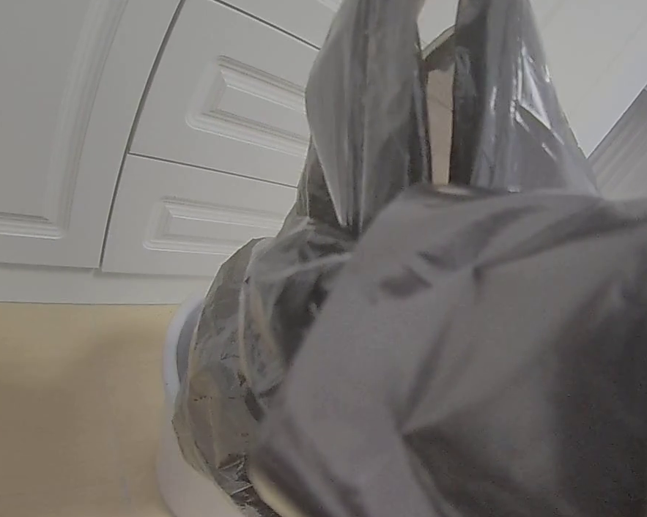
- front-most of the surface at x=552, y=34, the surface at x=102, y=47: surface at x=102, y=47
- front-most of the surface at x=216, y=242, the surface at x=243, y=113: surface at x=243, y=113
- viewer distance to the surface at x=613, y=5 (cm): 48.3
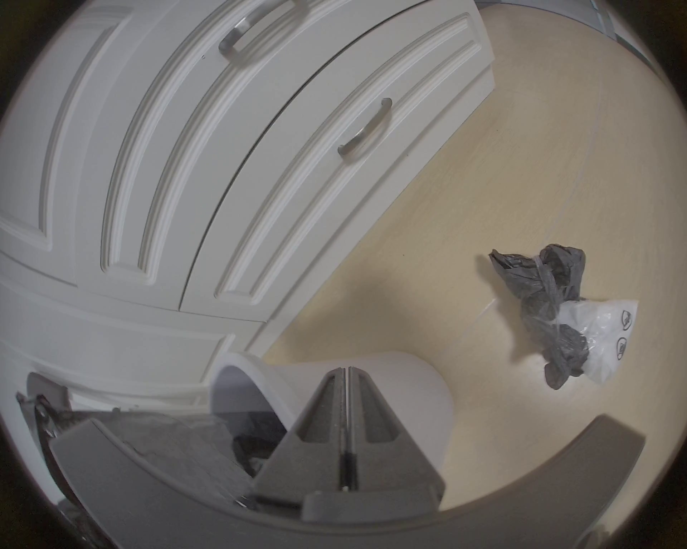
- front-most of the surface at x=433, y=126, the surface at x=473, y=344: surface at x=473, y=344
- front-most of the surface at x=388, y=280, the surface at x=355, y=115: surface at x=355, y=115
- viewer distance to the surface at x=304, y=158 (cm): 20.9
